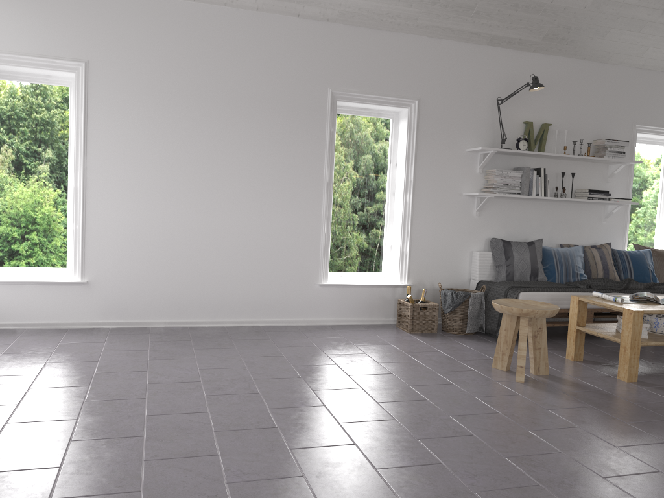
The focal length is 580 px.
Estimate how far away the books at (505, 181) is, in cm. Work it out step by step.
Edges: (485, 181), (520, 181)
Physical size: about 33.5 cm
Size in pixels = 520 - 485 = 35 px
Depth = focal length * physical size / size in pixels = 580 * 33.5 / 35 = 555.1 cm
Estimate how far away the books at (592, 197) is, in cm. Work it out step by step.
Edges: (574, 196), (610, 198)
Physical size: about 35.5 cm
Size in pixels = sqrt((610 - 574)^2 + (198 - 196)^2) = 36 px
Depth = focal length * physical size / size in pixels = 580 * 35.5 / 36 = 571.9 cm
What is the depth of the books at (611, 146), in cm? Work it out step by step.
Edges: (593, 145), (625, 147)
Physical size: about 32.3 cm
Size in pixels = sqrt((625 - 593)^2 + (147 - 145)^2) = 32 px
Depth = focal length * physical size / size in pixels = 580 * 32.3 / 32 = 585.4 cm
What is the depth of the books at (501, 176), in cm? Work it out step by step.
Edges: (485, 176), (521, 176)
Physical size: about 34.3 cm
Size in pixels = 521 - 485 = 36 px
Depth = focal length * physical size / size in pixels = 580 * 34.3 / 36 = 552.6 cm
